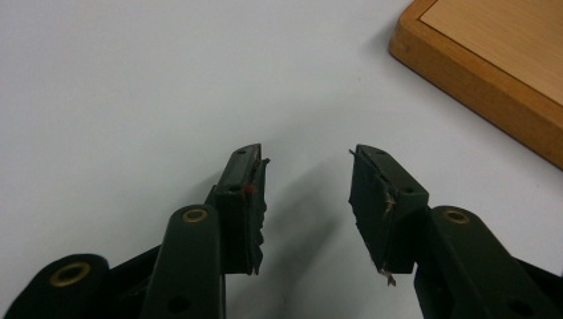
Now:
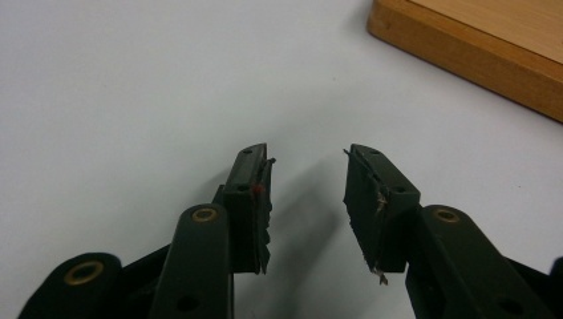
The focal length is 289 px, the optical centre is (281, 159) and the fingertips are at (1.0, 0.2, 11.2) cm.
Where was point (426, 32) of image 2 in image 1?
[443, 61]
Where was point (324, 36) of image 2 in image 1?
[346, 52]
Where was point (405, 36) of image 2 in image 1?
[423, 62]
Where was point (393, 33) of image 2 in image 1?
[412, 57]
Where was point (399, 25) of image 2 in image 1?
[417, 50]
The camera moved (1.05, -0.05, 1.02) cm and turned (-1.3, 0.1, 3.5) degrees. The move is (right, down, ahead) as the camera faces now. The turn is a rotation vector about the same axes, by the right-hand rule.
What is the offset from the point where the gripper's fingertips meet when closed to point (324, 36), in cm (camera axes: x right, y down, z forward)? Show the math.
Same point in image 1: (346, 52)
Lens distortion: small
Without the rotation = (346, 52) rotated by (1.3, -0.1, -3.5) degrees = (339, 41)
Parallax in x = 339 - 324 = 15 px
Pixels from centre = 339 - 281 = 58 px
Depth = (focal length * move right - pixels from centre * move ahead) / parallax = (289 * 1.05 - 58 * 1.02) / 15 = (303.45 - 59.16) / 15 = 244.29 / 15 = 16.3 cm
Right of the camera = (x - centre x) * depth / focal length = (324 - 281) * 16.3 / 289 = 2.4 cm
Down from the camera = (y - centre y) * depth / focal length = (36 - 159) * 16.3 / 289 = -6.9 cm
Offset = (right, down, depth) - fingertips = (2.4, -6.9, 16.3) - (1.0, 0.2, 11.2) = (1.4, -7.1, 5.1) cm
Is that point where the fingertips would close? no
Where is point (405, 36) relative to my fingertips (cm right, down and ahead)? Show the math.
Same point in image 1: (423, 62)
Lens distortion: small
Without the rotation = (423, 62) rotated by (1.3, -0.1, -3.5) degrees = (417, 46)
Parallax in x = 417 - 405 = 12 px
Pixels from centre = 417 - 281 = 136 px
Depth = (focal length * move right - pixels from centre * move ahead) / parallax = (289 * 1.05 - 136 * 1.02) / 12 = (303.45 - 138.72) / 12 = 164.73 / 12 = 13.7 cm
Right of the camera = (x - centre x) * depth / focal length = (405 - 281) * 13.7 / 289 = 5.9 cm
Down from the camera = (y - centre y) * depth / focal length = (36 - 159) * 13.7 / 289 = -5.8 cm
Offset = (right, down, depth) - fingertips = (5.9, -5.8, 13.7) - (1.0, 0.2, 11.2) = (4.9, -6.0, 2.5) cm
Is that point where the fingertips would close? no
